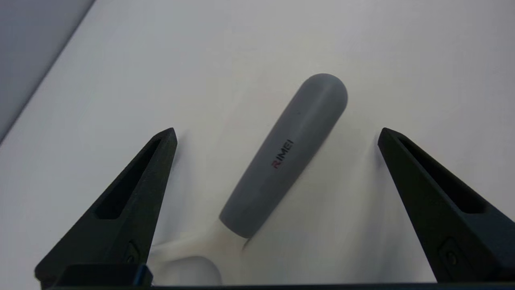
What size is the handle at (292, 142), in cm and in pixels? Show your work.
Physical size ≈ 8.8 cm
Edge pixels: (233, 231), (336, 77)
Size in pixels = √((336 - 233)² + (231 - 77)²) = 185 px
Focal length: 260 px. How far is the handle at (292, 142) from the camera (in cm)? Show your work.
Depth = focal length × physical size / size in pixels = 260 × 8.8 / 185 = 12.4 cm
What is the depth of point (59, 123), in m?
0.149
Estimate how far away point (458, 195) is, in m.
0.081
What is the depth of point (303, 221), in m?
0.135
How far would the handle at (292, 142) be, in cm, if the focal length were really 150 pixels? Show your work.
Depth = focal length × physical size / size in pixels = 150 × 8.8 / 185 = 7.1 cm
